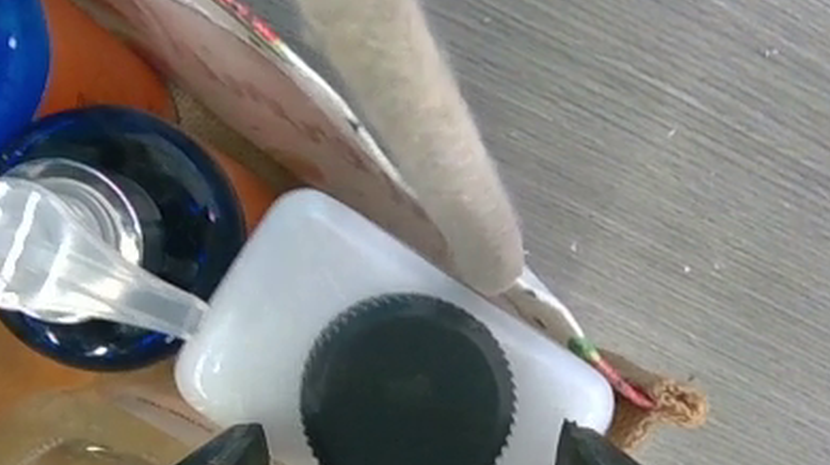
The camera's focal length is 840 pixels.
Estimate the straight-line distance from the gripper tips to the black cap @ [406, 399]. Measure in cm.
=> 1.8 centimeters.
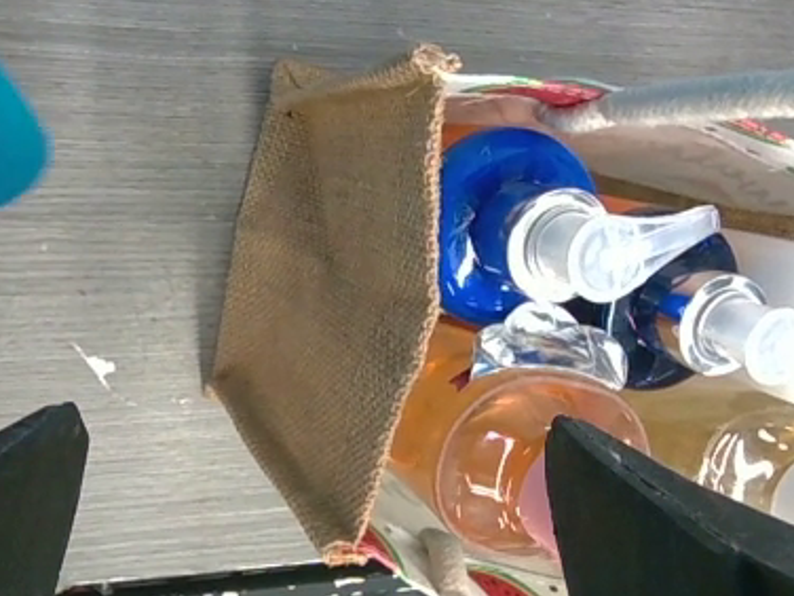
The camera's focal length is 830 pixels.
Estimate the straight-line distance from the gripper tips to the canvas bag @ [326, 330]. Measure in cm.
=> 11.0 centimeters.
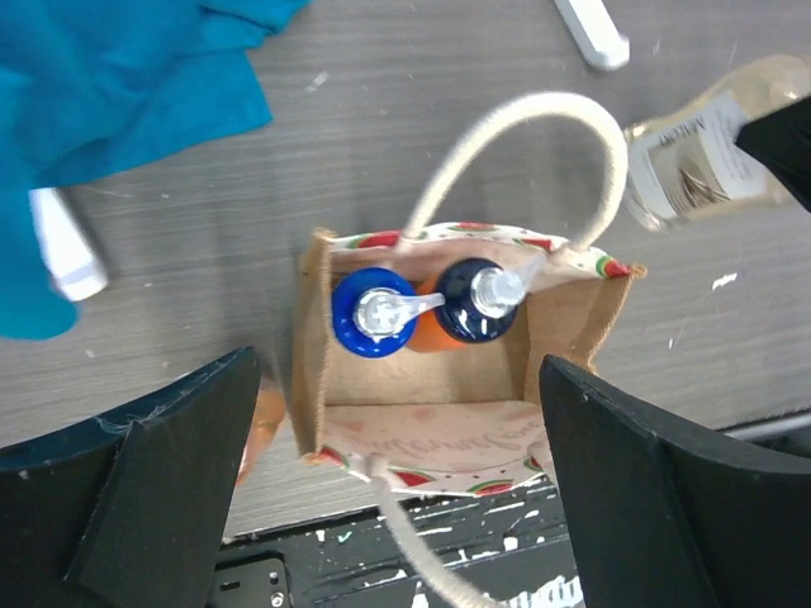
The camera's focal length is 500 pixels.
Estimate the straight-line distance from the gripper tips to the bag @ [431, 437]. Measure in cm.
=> 24.3 centimeters.
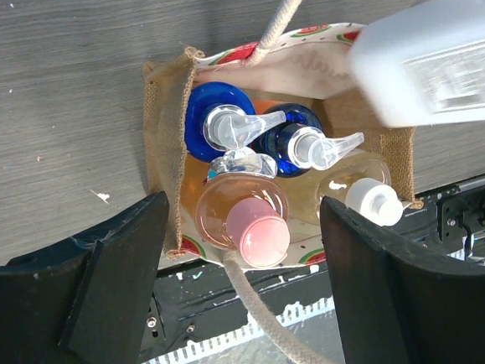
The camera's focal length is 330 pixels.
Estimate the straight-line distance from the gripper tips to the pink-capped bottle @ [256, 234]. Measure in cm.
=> 2.8 centimeters.
